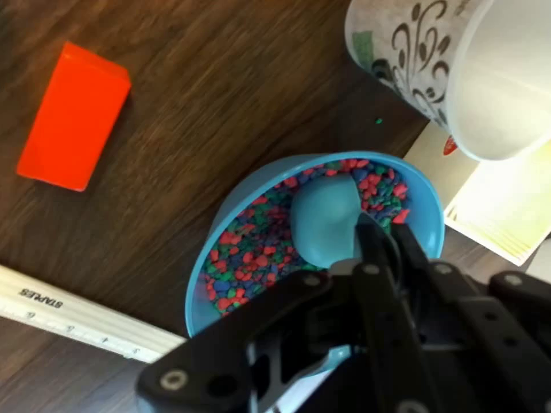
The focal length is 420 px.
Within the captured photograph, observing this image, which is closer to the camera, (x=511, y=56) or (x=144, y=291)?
(x=511, y=56)

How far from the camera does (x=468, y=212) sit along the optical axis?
1.182 feet

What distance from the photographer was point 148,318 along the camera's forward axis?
30.7 cm

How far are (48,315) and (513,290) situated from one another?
26.4 centimetres

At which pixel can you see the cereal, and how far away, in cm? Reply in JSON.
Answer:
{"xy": [244, 258], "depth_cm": 28.2}

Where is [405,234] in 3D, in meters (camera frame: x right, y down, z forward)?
(0.048, 0.010, 0.154)

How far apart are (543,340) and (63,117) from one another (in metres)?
0.200

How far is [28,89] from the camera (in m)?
0.211

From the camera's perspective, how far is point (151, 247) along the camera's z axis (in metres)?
0.279

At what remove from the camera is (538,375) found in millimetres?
74

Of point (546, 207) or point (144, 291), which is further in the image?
point (546, 207)

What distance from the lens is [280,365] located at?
0.366 feet

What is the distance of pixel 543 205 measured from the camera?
13.33 inches

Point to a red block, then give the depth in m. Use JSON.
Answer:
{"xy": [73, 117], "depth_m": 0.196}

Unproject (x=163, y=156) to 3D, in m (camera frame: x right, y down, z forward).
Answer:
(-0.065, -0.029, 0.251)

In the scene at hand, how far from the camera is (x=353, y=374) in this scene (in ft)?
0.285

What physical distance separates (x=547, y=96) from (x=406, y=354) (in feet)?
0.584

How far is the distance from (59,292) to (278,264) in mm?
136

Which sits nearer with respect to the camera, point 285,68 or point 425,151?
point 285,68
